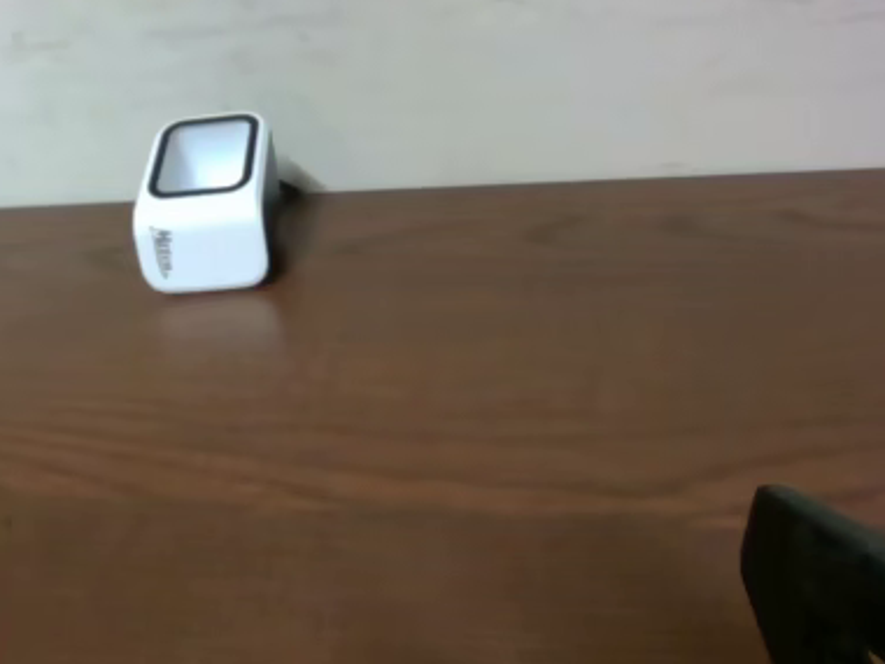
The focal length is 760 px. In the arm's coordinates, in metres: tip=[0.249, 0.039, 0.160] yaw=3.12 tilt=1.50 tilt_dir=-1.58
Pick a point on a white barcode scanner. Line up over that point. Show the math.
White barcode scanner: pixel (210, 187)
Where the gripper would land: below the picture
Error right in the picture: about -0.101 m
Error up in the picture: about 0.408 m
Picture right, in the arm's axes = (cos(yaw), sin(yaw)) = (cos(3.12), sin(3.12)) = (-1.000, 0.022)
Picture up, in the arm's axes = (-sin(yaw), cos(yaw)) = (-0.022, -1.000)
Move = error right * picture right + error up * picture up = -0.101 * (-1.000, 0.022) + 0.408 * (-0.022, -1.000) = (0.092, -0.410) m
Goal = tip + move = (0.249, 0.039) + (0.092, -0.410) = (0.341, -0.371) m
Length of the move = sqrt(0.092^2 + (-0.410)^2) = 0.420 m
Lined up already (within 0.02 m)? 0.420 >= 0.02, so no
